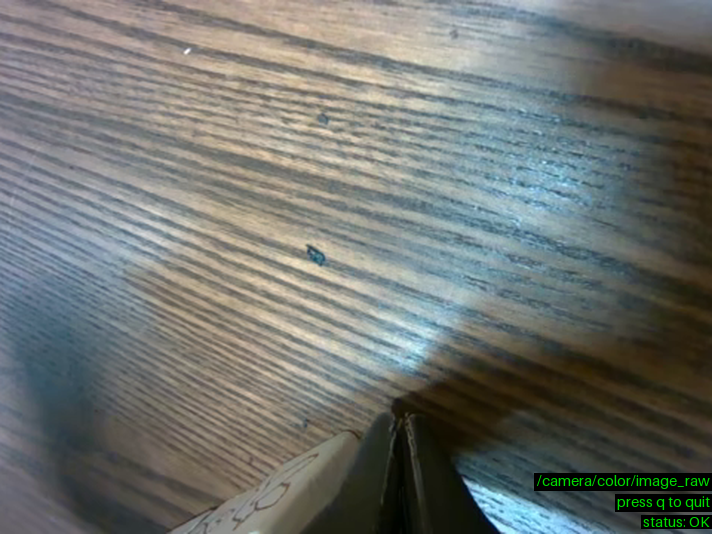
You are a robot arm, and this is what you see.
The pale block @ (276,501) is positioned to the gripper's left.
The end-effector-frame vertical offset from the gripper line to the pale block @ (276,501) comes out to 0.7 cm down.
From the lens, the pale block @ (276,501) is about 9.0 cm away.
